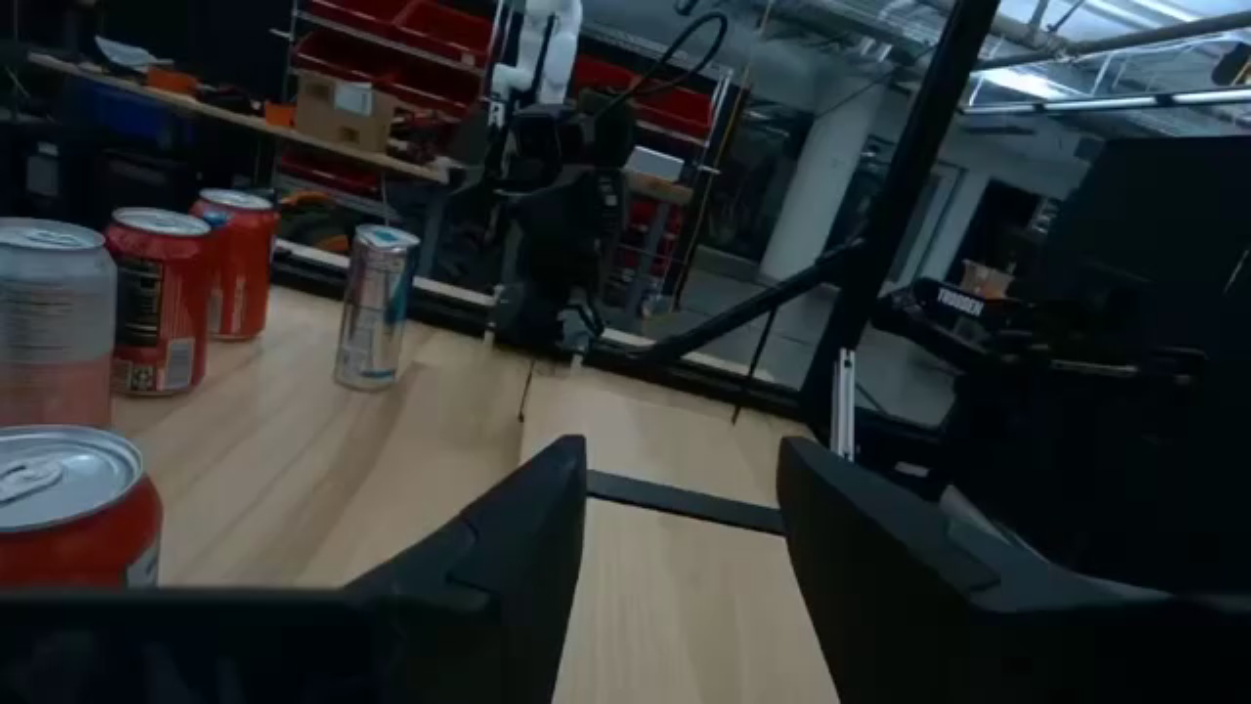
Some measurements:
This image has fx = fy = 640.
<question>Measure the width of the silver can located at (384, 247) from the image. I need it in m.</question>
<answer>About 0.05 metres.</answer>
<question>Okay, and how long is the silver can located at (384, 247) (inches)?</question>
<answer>Estimated 6 inches.</answer>
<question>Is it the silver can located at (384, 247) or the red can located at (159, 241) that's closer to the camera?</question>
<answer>Looks like the red can.</answer>
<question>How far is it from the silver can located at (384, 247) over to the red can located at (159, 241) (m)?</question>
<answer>About 0.15 metres apart.</answer>
